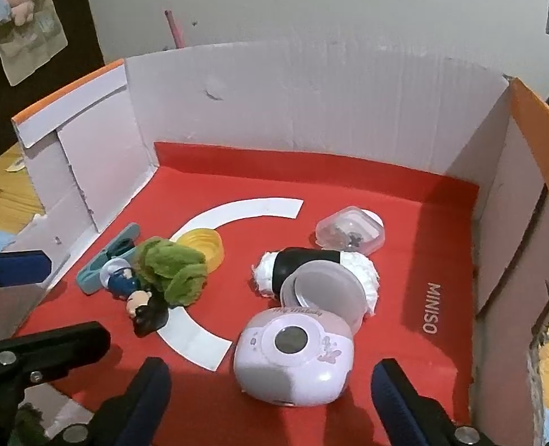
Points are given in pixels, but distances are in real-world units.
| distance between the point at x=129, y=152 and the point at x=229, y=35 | 42.5 inches. |
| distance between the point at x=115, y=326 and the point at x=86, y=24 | 62.4 inches. |
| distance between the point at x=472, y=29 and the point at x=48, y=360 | 47.5 inches. |
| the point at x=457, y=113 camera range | 7.1 inches. |
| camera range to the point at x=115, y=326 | 6.8 inches. |
